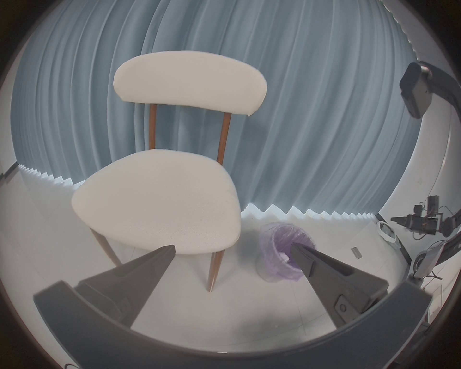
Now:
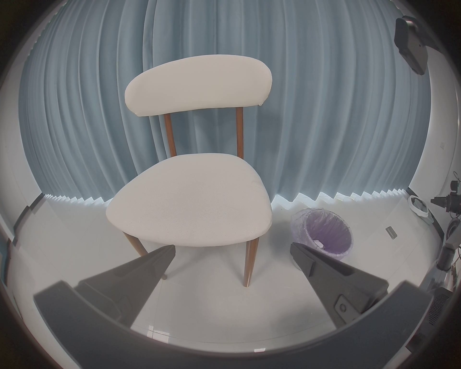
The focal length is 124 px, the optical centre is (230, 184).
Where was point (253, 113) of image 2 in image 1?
[241, 121]
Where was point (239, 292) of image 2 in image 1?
[202, 297]
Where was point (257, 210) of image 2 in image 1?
[227, 222]
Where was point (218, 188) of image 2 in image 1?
[191, 193]
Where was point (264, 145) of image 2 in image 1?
[245, 154]
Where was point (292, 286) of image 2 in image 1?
[255, 295]
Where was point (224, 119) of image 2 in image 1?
[211, 121]
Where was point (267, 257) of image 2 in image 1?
[233, 264]
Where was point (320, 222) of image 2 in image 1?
[288, 236]
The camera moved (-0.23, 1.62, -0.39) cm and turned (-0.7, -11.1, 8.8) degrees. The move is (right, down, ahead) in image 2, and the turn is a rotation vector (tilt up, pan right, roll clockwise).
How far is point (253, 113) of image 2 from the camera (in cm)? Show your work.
Same point in image 1: (241, 121)
Lens distortion: too large to triangulate
Estimated depth: about 57.1 cm
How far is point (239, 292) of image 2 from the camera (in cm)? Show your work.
Same point in image 1: (202, 297)
Lens distortion: too large to triangulate
Estimated depth: about 42.4 cm
